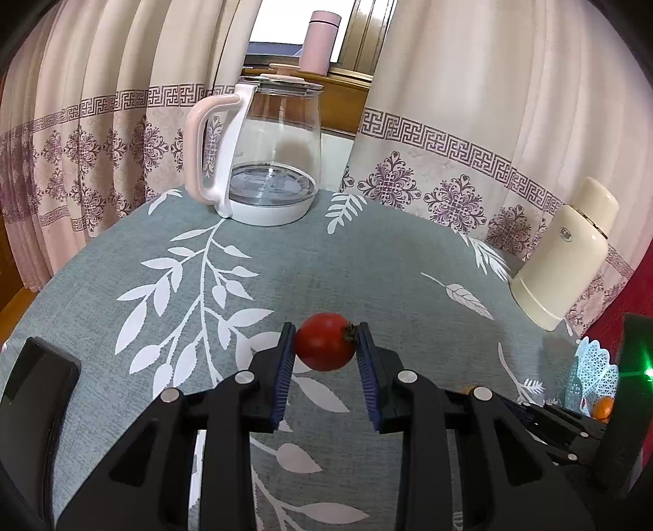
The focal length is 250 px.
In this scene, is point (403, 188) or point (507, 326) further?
point (403, 188)

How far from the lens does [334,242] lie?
314 millimetres

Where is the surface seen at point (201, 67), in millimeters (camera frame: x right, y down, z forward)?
(-241, -392, 329)

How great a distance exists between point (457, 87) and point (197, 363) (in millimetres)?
561

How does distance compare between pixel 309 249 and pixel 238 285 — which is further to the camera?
pixel 309 249

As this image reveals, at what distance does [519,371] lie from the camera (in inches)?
7.90

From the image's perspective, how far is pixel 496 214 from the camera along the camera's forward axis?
17.83 inches

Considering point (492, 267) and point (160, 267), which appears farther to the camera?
point (492, 267)

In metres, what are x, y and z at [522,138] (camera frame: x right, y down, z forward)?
(0.412, -0.269, 0.347)

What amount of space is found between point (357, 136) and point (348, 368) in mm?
380

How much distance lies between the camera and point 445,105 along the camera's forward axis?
0.36m

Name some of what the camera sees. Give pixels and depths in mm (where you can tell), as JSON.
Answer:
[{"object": "pink bottle", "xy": [320, 41]}, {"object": "basket", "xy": [594, 375]}, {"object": "cream flask", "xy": [567, 253]}, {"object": "grey leaf-print tablecloth", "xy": [367, 265], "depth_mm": 289}, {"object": "red round fruit", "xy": [325, 342], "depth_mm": 108}, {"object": "glass kettle", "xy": [269, 159]}]

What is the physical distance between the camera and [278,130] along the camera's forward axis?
10.43 inches

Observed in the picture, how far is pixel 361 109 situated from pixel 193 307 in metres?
0.45

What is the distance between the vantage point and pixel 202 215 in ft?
0.98

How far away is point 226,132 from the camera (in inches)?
9.57

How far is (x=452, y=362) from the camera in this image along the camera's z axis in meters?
0.20

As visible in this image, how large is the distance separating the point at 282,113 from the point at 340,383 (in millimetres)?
283
